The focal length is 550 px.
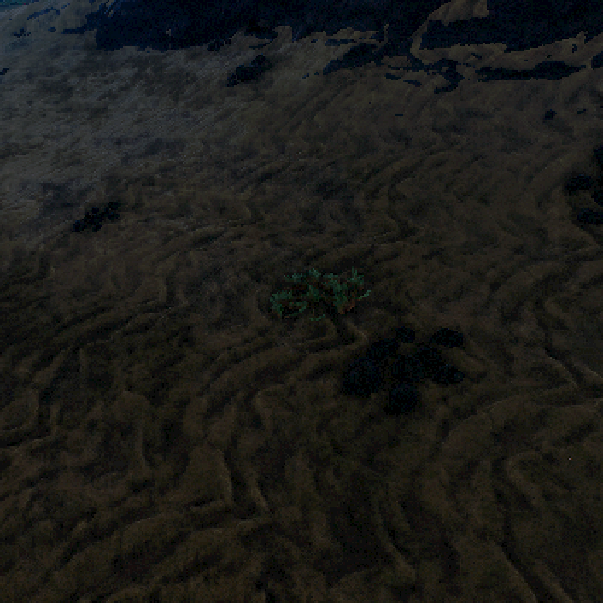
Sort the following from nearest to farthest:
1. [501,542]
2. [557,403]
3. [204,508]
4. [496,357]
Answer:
[501,542] < [204,508] < [557,403] < [496,357]

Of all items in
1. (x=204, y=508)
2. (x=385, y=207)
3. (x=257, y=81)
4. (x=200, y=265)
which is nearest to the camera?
(x=204, y=508)

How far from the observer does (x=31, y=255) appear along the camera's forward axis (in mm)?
5008

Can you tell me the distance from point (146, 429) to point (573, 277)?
117 inches

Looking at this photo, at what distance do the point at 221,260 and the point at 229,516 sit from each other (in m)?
2.51

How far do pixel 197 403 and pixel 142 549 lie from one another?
3.15ft

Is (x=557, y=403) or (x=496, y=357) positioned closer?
(x=557, y=403)

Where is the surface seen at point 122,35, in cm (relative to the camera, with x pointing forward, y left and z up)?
(1214, 389, 561)

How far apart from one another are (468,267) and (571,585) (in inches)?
93.6

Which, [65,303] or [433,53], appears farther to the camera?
[433,53]

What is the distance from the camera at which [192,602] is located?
2.15m

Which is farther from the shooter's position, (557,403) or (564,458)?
(557,403)

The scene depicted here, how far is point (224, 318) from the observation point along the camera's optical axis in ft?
12.9

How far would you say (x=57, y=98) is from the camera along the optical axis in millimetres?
9783

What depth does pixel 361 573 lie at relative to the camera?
88.6 inches

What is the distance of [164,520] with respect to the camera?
8.20ft

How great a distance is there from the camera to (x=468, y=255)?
4.24 meters

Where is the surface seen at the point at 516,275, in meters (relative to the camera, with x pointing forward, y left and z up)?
(3.95, -1.47, 0.15)

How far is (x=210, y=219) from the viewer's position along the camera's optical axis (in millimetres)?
5294

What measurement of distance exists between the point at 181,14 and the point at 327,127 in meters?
6.35

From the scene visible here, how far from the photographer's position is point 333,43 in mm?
7913

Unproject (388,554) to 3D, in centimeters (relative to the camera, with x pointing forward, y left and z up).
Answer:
(231, -37, -111)

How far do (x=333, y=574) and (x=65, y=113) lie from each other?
29.0 feet
